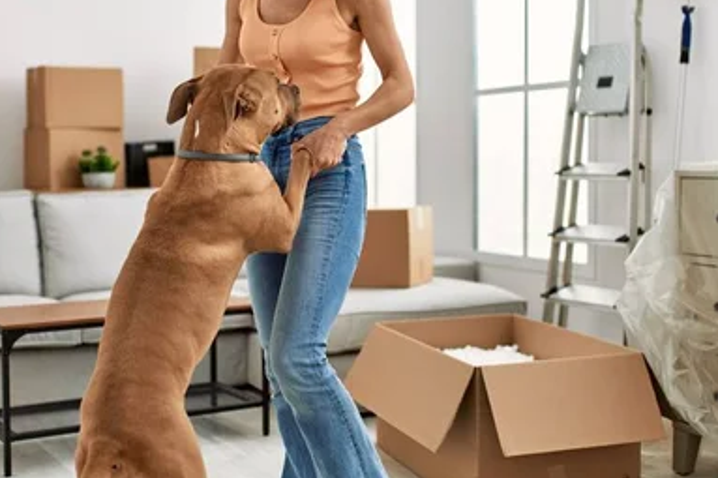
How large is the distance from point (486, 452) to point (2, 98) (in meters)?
3.56

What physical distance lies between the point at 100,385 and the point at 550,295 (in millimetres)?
2444

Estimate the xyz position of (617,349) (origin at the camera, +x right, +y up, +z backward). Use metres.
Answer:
(0.68, -0.29, -2.88)

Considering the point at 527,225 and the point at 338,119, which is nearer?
the point at 338,119

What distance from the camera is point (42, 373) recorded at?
12.4 ft

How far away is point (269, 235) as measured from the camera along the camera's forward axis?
1.91 meters

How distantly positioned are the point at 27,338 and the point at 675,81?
234 cm

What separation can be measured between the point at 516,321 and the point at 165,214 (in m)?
1.79

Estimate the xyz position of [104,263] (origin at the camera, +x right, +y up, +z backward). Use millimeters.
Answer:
(-1005, -96, -4368)

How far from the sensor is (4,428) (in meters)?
3.15

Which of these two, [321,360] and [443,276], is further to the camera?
[443,276]

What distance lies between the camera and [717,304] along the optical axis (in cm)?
285

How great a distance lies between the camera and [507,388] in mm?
2641

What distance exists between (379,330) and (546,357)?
19.2 inches

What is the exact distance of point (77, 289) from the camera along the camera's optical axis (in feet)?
14.1

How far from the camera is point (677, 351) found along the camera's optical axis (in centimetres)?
289

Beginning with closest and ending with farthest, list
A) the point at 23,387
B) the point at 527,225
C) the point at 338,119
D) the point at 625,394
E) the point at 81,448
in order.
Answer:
1. the point at 81,448
2. the point at 338,119
3. the point at 625,394
4. the point at 23,387
5. the point at 527,225

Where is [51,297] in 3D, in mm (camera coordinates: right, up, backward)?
(-1190, -225, -4294)

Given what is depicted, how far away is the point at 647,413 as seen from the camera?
275 centimetres

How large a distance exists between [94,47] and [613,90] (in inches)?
111

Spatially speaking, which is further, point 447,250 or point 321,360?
point 447,250

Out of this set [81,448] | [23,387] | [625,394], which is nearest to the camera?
[81,448]

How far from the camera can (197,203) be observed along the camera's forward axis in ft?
6.05
